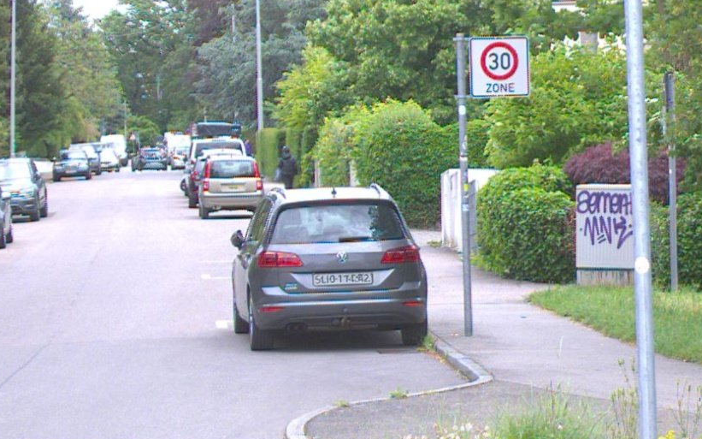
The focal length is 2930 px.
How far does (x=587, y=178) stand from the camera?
43303 mm

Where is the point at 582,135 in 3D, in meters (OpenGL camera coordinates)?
(3.72, 1.34, -46.90)

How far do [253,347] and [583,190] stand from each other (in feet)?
47.0

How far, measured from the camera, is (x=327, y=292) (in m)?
28.2

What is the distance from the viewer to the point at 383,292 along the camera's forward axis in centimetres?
2823

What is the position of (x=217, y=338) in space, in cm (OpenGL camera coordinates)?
(-142, -126, -3130)

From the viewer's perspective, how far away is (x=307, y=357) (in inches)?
1111

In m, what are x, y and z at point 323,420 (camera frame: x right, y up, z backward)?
(-0.20, -1.46, -21.43)

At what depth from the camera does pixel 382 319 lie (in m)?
28.2

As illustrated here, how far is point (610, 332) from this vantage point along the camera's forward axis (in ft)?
97.5

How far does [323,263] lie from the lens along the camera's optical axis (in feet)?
92.5

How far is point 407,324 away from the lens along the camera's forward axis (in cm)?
2840

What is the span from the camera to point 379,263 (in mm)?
28178
